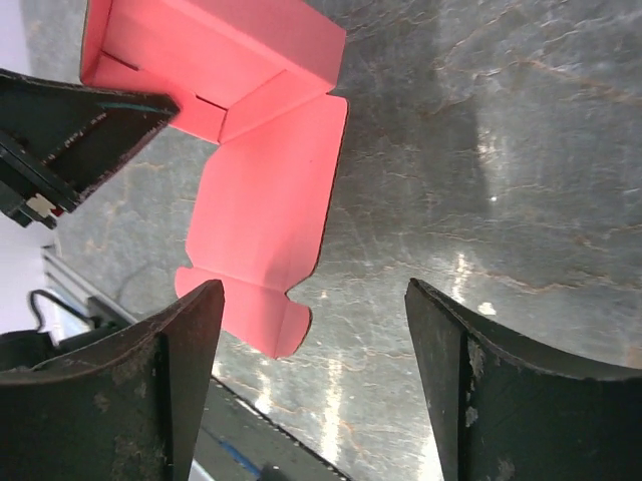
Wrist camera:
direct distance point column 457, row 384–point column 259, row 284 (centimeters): 8.7
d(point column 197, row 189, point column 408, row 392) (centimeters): 21.8
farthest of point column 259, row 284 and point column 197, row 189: point column 197, row 189
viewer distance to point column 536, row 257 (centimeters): 16.0
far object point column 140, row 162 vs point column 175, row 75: point column 140, row 162
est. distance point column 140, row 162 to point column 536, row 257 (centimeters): 34.4
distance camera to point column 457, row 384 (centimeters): 9.8
